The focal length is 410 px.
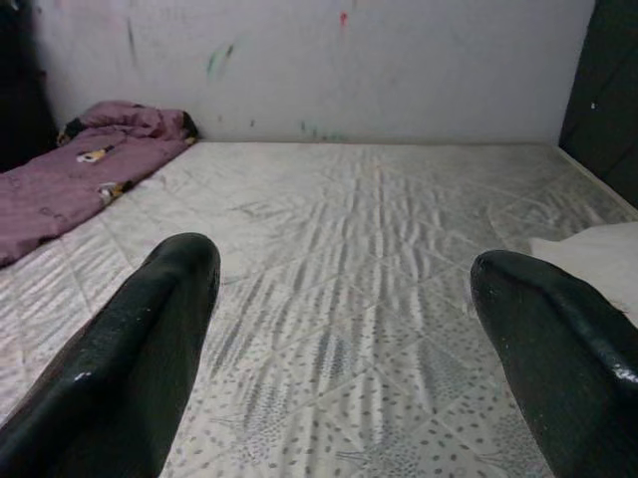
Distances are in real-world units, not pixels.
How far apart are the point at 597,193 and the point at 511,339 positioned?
112.7 cm

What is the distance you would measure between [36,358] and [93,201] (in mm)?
533

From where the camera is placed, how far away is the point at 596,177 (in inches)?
42.06

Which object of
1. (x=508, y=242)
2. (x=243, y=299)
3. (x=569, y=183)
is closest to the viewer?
(x=243, y=299)

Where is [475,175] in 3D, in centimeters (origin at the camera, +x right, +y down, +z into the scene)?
(43.5, -17.1, 113.0)

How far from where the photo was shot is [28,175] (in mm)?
1197

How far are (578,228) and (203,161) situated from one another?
1.068 meters

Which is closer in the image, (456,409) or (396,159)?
(456,409)

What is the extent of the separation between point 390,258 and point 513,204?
0.397 metres

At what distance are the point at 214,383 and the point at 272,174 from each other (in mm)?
754

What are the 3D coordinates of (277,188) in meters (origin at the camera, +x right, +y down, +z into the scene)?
(-0.115, -0.131, 1.100)

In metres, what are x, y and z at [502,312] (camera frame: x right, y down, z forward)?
(0.040, 0.017, 0.089)

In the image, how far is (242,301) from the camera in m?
0.687

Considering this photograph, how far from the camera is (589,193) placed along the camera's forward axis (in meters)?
0.999

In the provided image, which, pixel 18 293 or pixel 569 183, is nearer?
pixel 18 293

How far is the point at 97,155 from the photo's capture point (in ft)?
4.343

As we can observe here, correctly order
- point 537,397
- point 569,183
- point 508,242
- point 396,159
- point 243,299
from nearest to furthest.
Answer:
point 537,397
point 243,299
point 508,242
point 569,183
point 396,159

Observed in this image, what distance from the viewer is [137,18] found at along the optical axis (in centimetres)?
136.9

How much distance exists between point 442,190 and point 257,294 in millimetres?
594

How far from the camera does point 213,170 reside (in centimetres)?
124.6

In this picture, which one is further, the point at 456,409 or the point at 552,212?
the point at 552,212

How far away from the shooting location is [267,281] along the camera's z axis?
2.413ft

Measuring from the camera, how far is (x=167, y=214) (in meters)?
0.995
